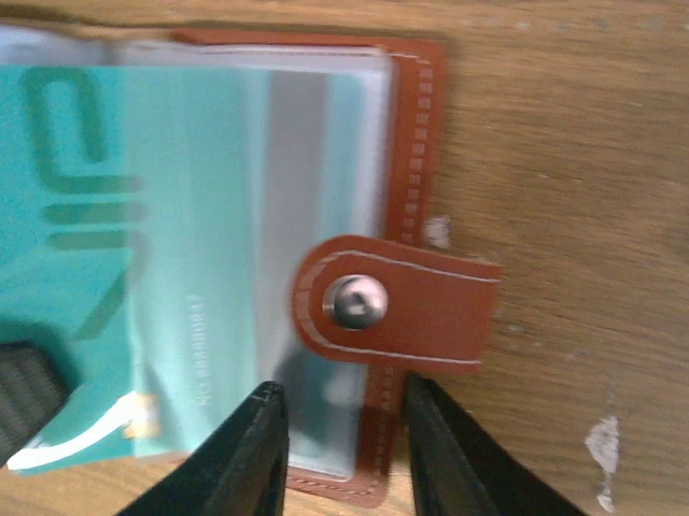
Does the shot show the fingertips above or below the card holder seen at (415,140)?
Below.
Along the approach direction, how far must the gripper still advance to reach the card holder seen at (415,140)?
1.6cm.
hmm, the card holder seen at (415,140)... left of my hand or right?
Right.
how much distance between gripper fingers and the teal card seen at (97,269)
6.2cm.
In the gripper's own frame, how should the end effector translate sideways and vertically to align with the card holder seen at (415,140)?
Right 1.3cm and up 5.6cm.
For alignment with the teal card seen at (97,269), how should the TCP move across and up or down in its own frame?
Left 5.3cm and up 3.1cm.
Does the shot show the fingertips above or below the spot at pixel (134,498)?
Above.
